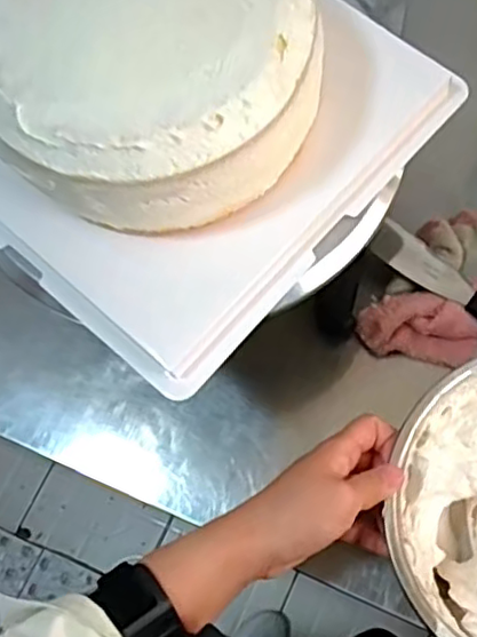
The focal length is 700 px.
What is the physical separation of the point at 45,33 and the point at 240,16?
10.1cm

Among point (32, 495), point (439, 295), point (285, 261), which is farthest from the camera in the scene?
point (32, 495)

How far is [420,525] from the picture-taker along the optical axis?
1.429 feet

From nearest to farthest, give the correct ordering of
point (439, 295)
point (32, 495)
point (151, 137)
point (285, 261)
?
1. point (151, 137)
2. point (285, 261)
3. point (439, 295)
4. point (32, 495)

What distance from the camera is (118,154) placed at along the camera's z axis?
0.363 m

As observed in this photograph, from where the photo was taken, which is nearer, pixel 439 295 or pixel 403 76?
pixel 403 76

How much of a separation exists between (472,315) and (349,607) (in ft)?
2.735

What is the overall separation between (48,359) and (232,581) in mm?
262

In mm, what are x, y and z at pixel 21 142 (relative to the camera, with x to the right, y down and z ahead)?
(-110, -89, 380)

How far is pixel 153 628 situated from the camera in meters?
0.354

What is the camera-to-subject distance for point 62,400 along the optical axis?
1.822ft

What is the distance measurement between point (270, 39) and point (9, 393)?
0.341 m

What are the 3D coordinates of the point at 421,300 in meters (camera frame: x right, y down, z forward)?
(0.138, -0.013, 0.519)

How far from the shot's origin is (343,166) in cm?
42.8

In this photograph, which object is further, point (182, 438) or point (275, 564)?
point (182, 438)

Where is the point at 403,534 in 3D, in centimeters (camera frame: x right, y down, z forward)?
(10.6, 13.9, 43.2)

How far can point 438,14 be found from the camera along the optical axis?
2.816 ft

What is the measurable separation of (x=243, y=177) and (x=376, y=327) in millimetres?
182

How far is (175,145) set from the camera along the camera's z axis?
360 mm

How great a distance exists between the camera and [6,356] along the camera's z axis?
0.575 metres

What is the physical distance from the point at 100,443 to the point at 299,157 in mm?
264

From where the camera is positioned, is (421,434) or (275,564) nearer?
(275,564)

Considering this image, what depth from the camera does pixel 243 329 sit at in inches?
16.35
